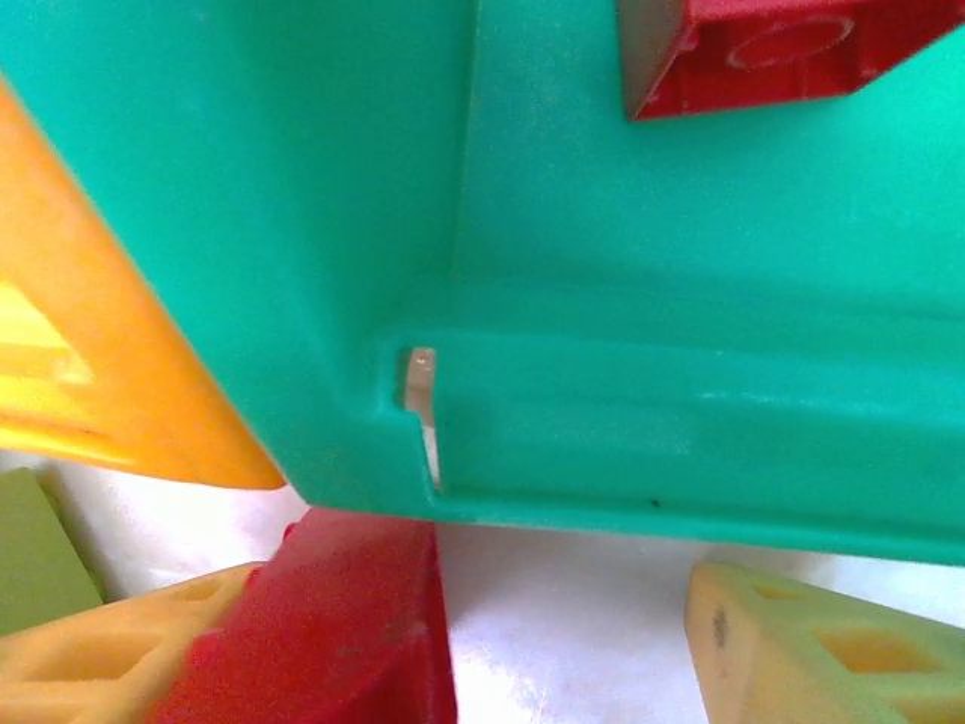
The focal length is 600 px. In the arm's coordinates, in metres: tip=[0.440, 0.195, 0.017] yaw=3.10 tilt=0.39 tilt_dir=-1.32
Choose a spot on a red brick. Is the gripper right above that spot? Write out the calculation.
Red brick: pixel (332, 619)
Where the gripper would land: (490, 576)
Offset right in the picture ≈ -0.012 m
Offset up in the picture ≈ 0.011 m (as if seen from straight overhead; perspective puts the point's pixel below the landing spot)
Picture right, in the arm's axes = (cos(yaw), sin(yaw)) = (cos(3.10), sin(3.10)) = (-0.999, 0.042)
Picture up, in the arm's axes = (-sin(yaw), cos(yaw)) = (-0.042, -0.999)
Move = offset right × picture right + offset up × picture up = -0.012 × (-0.999, 0.042) + 0.011 × (-0.042, -0.999) = (0.012, -0.011) m
New position = tip + move = (0.440, 0.195) + (0.012, -0.011) = (0.452, 0.184) m
Distance to move = √(0.012² + (-0.011)²) = 0.016 m
Lined up (within 0.02 m)? 0.016 < 0.02, so yes
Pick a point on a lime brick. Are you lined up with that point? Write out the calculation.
Lime brick: pixel (23, 551)
Where the gripper would land: (490, 576)
Offset right in the picture ≈ -0.073 m
Offset up in the picture ≈ 0.006 m
Picture right, in the arm's axes = (cos(yaw), sin(yaw)) = (cos(3.10), sin(3.10)) = (-0.999, 0.042)
Picture up, in the arm's axes = (-sin(yaw), cos(yaw)) = (-0.042, -0.999)
Move = offset right × picture right + offset up × picture up = -0.073 × (-0.999, 0.042) + 0.006 × (-0.042, -0.999) = (0.073, -0.009) m
New position = tip + move = (0.440, 0.195) + (0.073, -0.009) = (0.513, 0.186) m
Distance to move = √(0.073² + (-0.009)²) = 0.074 m
Lined up (within 0.02 m)? 0.074 ≥ 0.02, so no
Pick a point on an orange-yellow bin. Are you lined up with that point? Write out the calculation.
Orange-yellow bin: pixel (106, 347)
Where the gripper would land: (490, 576)
Offset right in the picture ≈ -0.026 m
Offset up in the picture ≈ 0.040 m
Picture right, in the arm's axes = (cos(yaw), sin(yaw)) = (cos(3.10), sin(3.10)) = (-0.999, 0.042)
Picture up, in the arm's axes = (-sin(yaw), cos(yaw)) = (-0.042, -0.999)
Move = offset right × picture right + offset up × picture up = -0.026 × (-0.999, 0.042) + 0.040 × (-0.042, -0.999) = (0.024, -0.041) m
New position = tip + move = (0.440, 0.195) + (0.024, -0.041) = (0.464, 0.154) m
Distance to move = √(0.024² + (-0.041)²) = 0.048 m
Lined up (within 0.02 m)? 0.048 ≥ 0.02, so no
